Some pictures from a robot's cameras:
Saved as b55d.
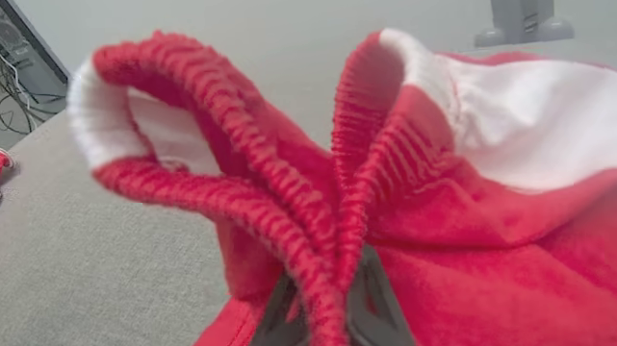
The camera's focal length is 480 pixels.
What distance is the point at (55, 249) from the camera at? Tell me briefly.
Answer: 32.6 centimeters or so.
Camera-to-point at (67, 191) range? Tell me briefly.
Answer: About 38.9 centimeters from the camera.
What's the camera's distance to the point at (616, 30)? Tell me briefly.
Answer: It's about 54.7 centimeters away.
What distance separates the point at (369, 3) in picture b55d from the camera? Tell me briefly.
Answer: 66.8 centimeters, roughly.
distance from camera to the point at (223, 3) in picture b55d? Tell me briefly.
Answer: Estimated at 79.2 centimeters.
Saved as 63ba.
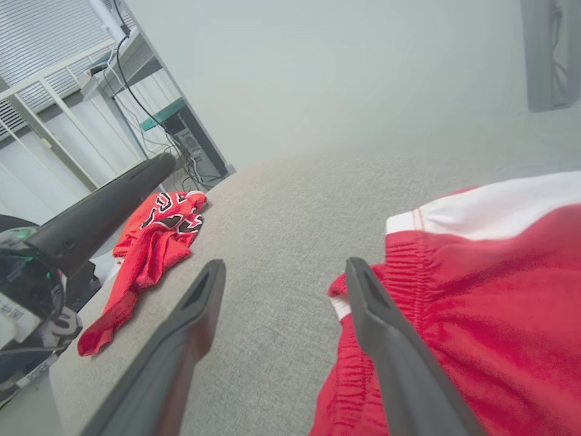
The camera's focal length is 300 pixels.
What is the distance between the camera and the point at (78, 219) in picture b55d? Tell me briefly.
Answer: Maybe 34.5 centimeters.
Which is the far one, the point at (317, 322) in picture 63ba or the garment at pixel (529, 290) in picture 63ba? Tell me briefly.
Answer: Farther: the point at (317, 322) in picture 63ba
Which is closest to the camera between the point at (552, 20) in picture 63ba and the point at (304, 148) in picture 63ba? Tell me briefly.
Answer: Going with the point at (552, 20) in picture 63ba.
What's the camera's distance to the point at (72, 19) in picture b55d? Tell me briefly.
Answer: I'd say 100.5 centimeters.
